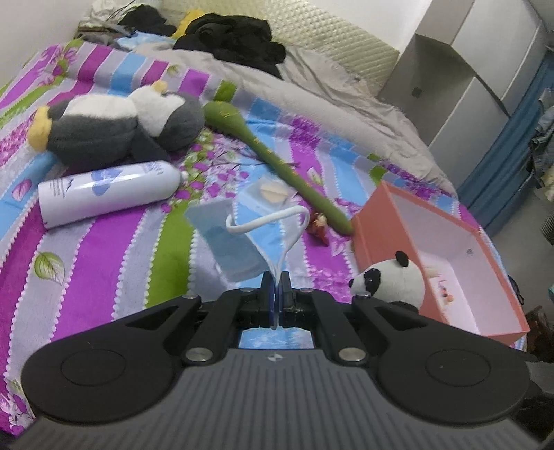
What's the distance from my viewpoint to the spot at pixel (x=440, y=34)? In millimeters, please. 1212 millimeters
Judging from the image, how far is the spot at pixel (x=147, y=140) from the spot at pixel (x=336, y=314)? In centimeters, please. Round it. 39 centimeters
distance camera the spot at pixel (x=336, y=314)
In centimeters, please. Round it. 8 centimeters
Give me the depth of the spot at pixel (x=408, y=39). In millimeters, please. 1529 millimeters
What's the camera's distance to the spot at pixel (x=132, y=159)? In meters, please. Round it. 0.38 meters
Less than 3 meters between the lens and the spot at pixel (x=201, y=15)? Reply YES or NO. YES
